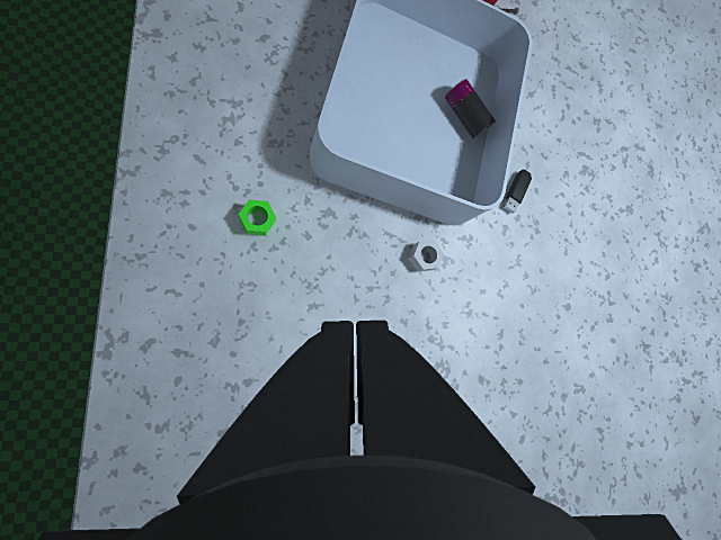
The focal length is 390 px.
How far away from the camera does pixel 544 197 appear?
16.00 inches

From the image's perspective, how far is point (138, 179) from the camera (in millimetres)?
304

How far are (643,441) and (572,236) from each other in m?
0.220

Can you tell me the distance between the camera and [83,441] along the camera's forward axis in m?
0.268

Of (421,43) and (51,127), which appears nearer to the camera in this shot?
(421,43)

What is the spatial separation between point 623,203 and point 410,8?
31.2 cm

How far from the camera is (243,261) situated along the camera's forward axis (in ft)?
1.035

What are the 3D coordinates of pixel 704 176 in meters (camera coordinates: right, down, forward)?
(0.426, -0.116, 0.476)

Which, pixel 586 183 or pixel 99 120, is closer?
pixel 586 183

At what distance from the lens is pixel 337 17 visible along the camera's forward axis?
1.227 ft

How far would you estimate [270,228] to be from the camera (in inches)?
12.81

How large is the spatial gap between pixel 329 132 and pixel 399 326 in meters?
0.187

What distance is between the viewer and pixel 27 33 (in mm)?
898

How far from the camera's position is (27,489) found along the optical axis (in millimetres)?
769

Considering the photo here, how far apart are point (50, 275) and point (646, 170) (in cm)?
108.6

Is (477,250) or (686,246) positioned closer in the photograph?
(477,250)

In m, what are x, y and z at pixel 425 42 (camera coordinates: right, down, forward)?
(0.066, -0.233, 0.393)
